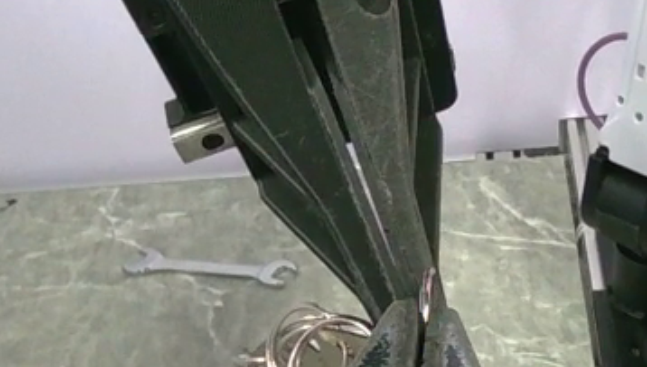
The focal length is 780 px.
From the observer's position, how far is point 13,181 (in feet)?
3.279

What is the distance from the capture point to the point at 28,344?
2.347 feet

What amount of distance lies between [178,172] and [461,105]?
1.122 ft

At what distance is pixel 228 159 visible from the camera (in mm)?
910

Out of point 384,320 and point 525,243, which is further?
point 525,243

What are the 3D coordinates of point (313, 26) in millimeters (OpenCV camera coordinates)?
(-1, -31, 161)

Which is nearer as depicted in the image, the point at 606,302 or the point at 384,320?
the point at 384,320

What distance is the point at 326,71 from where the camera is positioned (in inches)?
6.42

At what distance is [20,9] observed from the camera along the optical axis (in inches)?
34.02

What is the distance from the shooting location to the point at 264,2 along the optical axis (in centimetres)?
15.6

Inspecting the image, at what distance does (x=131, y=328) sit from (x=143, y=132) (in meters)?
0.290

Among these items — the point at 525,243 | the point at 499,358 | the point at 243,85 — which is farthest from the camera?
the point at 525,243

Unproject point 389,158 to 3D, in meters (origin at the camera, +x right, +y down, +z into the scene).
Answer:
(0.014, -0.005, 0.159)

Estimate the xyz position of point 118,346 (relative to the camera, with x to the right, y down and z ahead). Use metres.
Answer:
(-0.169, 0.138, 0.690)

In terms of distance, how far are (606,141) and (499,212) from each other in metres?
0.233

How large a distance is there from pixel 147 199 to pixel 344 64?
737 millimetres

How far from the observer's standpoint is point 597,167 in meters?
0.517

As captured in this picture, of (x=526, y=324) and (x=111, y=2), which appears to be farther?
(x=111, y=2)

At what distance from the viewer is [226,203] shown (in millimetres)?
835

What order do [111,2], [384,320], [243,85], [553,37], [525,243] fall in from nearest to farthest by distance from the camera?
[384,320] → [243,85] → [525,243] → [553,37] → [111,2]

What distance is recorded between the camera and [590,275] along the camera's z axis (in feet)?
2.060

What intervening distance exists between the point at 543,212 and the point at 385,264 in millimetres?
593

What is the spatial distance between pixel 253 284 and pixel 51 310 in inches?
7.29
